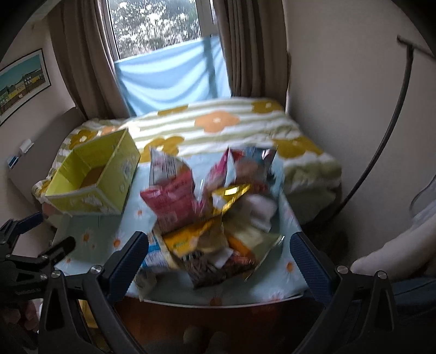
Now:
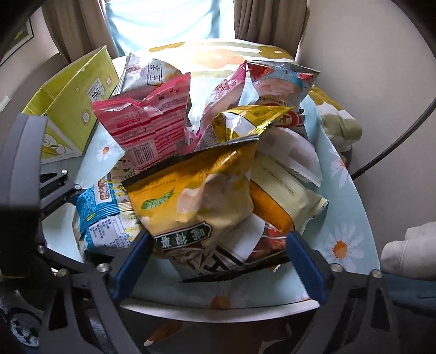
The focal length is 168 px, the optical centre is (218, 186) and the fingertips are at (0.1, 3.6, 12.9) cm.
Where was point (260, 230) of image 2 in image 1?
[228, 255]
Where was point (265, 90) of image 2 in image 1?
[239, 171]
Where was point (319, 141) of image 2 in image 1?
[279, 197]
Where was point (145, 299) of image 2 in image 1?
[173, 302]
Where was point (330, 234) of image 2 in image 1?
[286, 257]
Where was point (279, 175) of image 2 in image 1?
[244, 226]
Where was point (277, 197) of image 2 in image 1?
[242, 238]
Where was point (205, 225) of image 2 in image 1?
[200, 251]
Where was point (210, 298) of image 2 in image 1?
[209, 299]
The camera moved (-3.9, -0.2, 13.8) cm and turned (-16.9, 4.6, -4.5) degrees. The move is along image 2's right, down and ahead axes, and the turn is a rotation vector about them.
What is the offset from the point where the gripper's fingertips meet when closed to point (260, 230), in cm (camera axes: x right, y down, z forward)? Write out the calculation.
Same point in image 1: (228, 255)
Lens distortion: small
With the camera's turn undone = (228, 255) rotated by (16.9, -4.6, 4.5) degrees = (211, 202)
Shift in x = 211 − 260 = -49 px
Pixels from centre = 211 − 218 = -7 px
Depth = (focal length × move right − pixels from centre × move ahead) / shift = (168 × (-3.9) − (-7) × 13.8) / (-49) = (-655.2 − (-96.6)) / (-49) = -558.6 / (-49) = 11.4 cm
Right of the camera ≈ 3.0 cm
Down from the camera ≈ 3.1 cm
Offset = (right, down, depth) − fingertips = (3.0, 3.1, 11.4) − (0.1, 3.6, 12.9) = (2.9, -0.5, -1.5) cm
Is that point where the fingertips would close? maybe
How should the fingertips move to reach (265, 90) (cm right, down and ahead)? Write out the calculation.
Same point in image 1: (239, 171)
Lens distortion: too large to triangulate
Depth by eye ≈ 18.6 cm
Right of the camera ≈ 6.1 cm
Down from the camera ≈ -12.5 cm
Offset = (right, down, depth) − fingertips = (6.1, -12.5, 18.6) − (0.1, 3.6, 12.9) = (6.0, -16.1, 5.7) cm
Is that point where the fingertips would close? no
